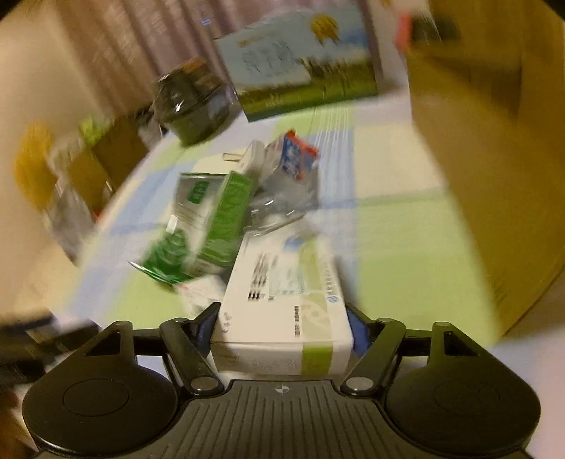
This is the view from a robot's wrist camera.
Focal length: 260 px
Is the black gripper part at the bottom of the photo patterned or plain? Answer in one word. Plain
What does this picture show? A black gripper is at a white packet or box with a green patch, with a pile of small packets behind it and a brown box to the right.
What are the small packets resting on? They are on a pale, flat surface that looks like a tabletop.
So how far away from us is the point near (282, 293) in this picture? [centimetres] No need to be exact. 13cm.
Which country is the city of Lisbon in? Lisbon is in Portugal.
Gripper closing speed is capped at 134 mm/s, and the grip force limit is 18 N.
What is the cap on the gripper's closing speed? The gripper's closing speed is capped at 134 mm/s.
